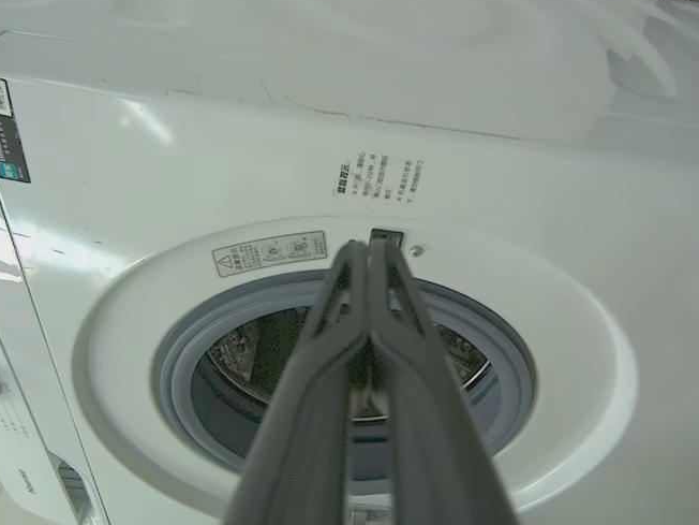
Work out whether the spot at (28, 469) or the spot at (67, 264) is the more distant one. The spot at (28, 469)
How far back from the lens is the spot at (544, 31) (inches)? 18.2 inches
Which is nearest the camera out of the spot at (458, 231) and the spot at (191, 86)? The spot at (191, 86)
